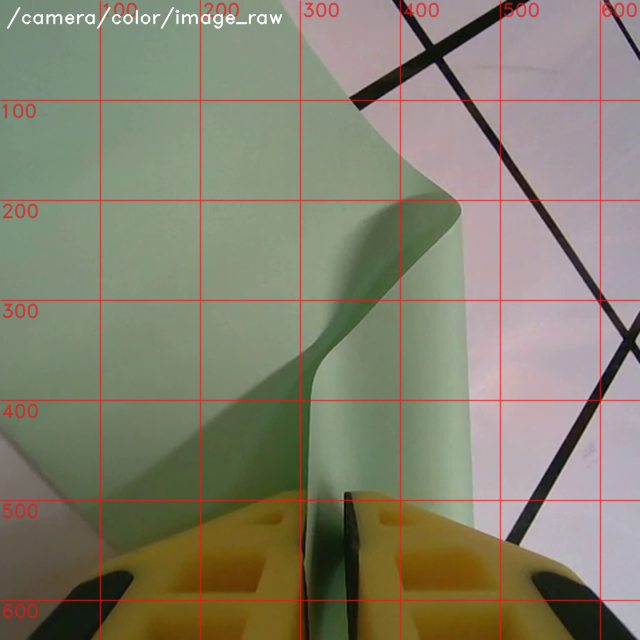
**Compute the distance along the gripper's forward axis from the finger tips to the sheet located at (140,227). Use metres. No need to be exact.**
0.02

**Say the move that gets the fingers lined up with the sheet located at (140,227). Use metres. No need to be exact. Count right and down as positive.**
[-0.03, -0.05]

